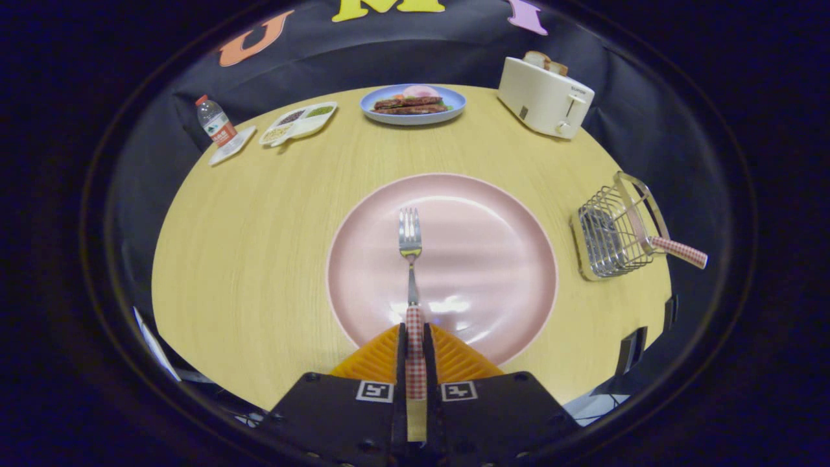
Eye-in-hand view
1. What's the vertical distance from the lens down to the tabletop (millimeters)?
179 millimeters
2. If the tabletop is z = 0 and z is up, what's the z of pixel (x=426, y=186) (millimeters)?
17 millimeters
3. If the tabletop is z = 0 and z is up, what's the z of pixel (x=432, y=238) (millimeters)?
0 millimeters
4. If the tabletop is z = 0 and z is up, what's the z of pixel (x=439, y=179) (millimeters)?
21 millimeters
